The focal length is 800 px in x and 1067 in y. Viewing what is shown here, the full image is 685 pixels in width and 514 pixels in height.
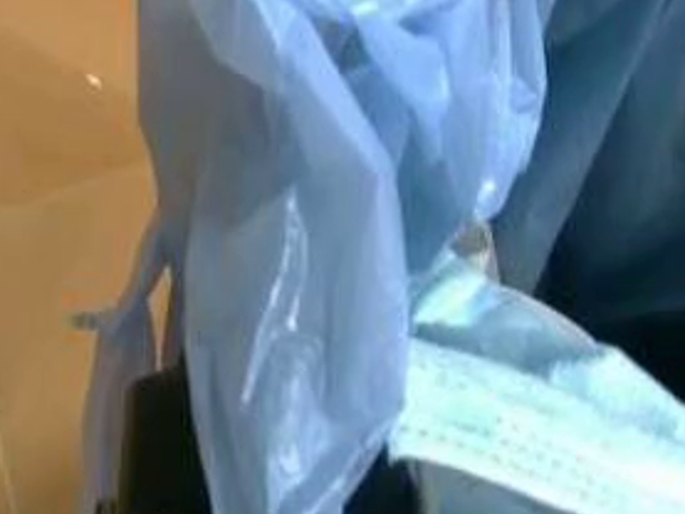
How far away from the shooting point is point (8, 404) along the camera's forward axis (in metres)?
0.462

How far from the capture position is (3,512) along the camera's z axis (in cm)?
43.4

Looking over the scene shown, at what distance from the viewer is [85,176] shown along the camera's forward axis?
0.551m

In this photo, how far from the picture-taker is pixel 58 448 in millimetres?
461

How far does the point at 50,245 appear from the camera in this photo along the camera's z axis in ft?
1.704

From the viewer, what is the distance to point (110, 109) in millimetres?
582

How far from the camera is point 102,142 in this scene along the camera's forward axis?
568 millimetres

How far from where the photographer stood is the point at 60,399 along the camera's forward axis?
47.5 cm

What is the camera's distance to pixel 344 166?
4.23 inches

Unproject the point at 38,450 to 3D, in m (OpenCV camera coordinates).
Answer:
(-0.184, 0.088, 0.456)
